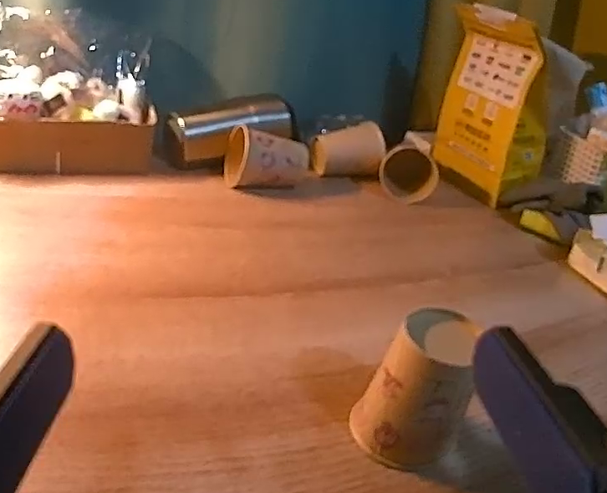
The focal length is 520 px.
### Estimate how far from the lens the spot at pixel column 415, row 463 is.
~0.275 meters

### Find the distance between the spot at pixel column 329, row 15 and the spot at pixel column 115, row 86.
~0.316 meters

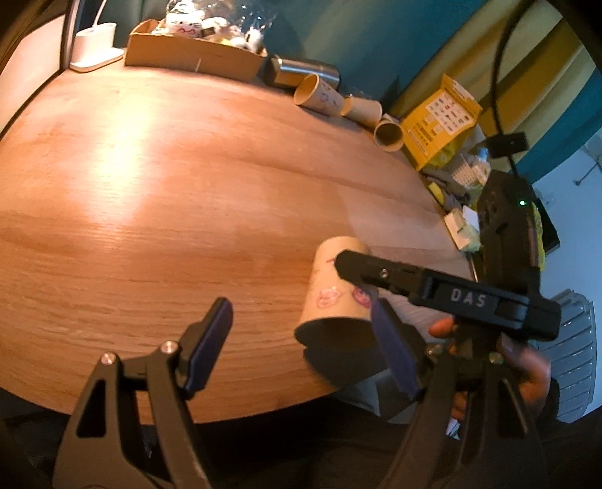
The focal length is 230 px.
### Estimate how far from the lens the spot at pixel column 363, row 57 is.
~0.415 meters

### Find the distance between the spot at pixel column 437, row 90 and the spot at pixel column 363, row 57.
~0.251 meters

